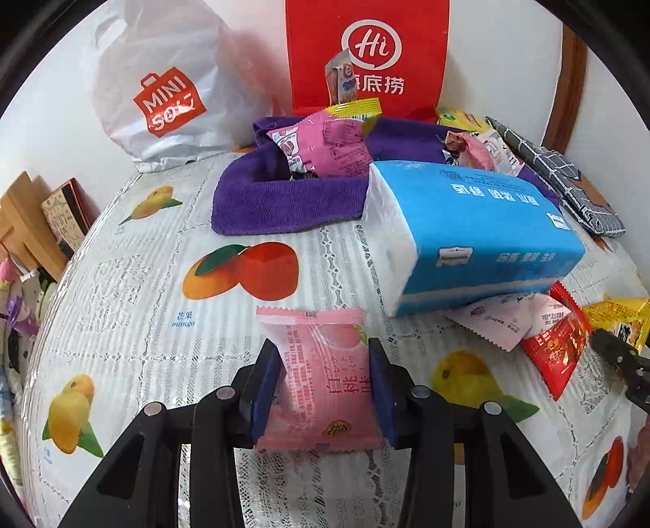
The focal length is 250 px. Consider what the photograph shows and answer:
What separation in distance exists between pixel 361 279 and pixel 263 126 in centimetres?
24.1

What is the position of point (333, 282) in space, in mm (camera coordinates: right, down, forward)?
(8, 0, 155)

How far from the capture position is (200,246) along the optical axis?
180 millimetres

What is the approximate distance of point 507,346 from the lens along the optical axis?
88mm

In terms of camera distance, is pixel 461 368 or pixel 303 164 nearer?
pixel 461 368

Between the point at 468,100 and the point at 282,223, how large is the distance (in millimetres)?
515

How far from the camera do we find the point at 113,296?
15.1cm

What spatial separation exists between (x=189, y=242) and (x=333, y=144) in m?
0.138

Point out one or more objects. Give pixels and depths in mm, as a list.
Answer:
- pink packet (320, 377): 94 mm

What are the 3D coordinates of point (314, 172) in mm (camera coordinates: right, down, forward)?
(-4, -83, 176)

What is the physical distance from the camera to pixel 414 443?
0.060 m

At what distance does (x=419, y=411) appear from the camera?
0.067 m

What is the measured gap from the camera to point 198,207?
21.6cm

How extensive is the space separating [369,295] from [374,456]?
0.090 meters

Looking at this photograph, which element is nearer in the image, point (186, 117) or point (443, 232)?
point (443, 232)

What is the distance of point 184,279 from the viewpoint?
0.522 ft

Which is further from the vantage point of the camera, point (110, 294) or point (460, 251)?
point (110, 294)

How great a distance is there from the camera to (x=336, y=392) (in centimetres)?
9.2
